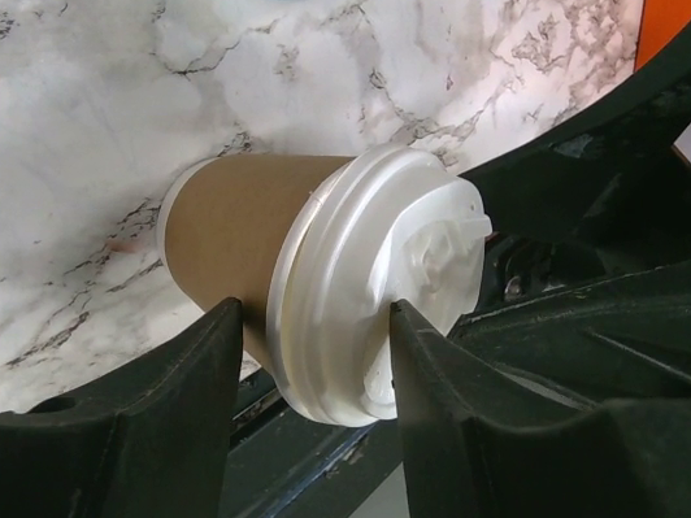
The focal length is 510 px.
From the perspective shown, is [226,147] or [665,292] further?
[226,147]

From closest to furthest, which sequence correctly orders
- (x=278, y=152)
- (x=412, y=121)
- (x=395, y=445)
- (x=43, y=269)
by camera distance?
(x=43, y=269)
(x=278, y=152)
(x=412, y=121)
(x=395, y=445)

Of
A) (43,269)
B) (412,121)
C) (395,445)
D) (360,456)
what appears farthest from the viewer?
(395,445)

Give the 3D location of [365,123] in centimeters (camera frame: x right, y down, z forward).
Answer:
(1.1, -7.2, 27.1)

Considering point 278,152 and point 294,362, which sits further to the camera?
point 278,152

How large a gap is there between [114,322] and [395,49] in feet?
0.643

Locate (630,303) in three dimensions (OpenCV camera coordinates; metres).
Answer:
(0.073, 0.011, 0.131)

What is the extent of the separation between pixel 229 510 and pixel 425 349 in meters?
0.224

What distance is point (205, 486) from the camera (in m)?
0.105

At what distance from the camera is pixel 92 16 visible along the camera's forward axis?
0.163 m

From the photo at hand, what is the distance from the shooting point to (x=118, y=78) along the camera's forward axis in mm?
174

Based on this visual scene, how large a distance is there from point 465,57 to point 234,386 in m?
0.271

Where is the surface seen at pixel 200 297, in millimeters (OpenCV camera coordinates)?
(-53, 14, 185)

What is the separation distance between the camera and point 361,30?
0.824ft

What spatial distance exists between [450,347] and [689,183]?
131mm

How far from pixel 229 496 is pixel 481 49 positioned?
31.1 cm

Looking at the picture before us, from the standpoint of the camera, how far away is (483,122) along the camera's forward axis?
358mm

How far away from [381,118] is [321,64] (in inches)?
2.11

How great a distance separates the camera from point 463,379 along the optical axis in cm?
8.8

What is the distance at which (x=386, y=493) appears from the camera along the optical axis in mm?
390

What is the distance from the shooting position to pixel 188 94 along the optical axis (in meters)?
0.195

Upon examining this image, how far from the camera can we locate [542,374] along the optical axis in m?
0.152

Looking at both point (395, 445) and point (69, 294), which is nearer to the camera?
point (69, 294)
